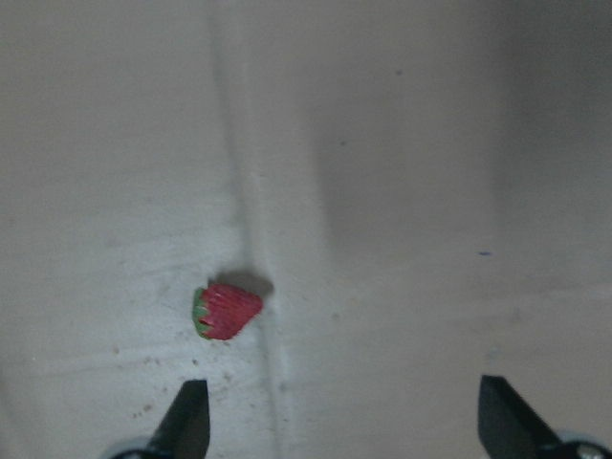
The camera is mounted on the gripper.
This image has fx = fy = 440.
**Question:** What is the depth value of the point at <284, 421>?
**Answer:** 26.6 centimeters

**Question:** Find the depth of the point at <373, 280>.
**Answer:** 25.5 centimeters

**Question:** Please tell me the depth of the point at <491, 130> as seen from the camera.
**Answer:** 24.5 centimeters

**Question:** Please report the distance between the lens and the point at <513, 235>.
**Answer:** 25.1 centimeters

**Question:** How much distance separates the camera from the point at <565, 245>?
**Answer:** 25.1 centimeters

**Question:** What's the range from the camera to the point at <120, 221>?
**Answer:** 25.3 centimeters

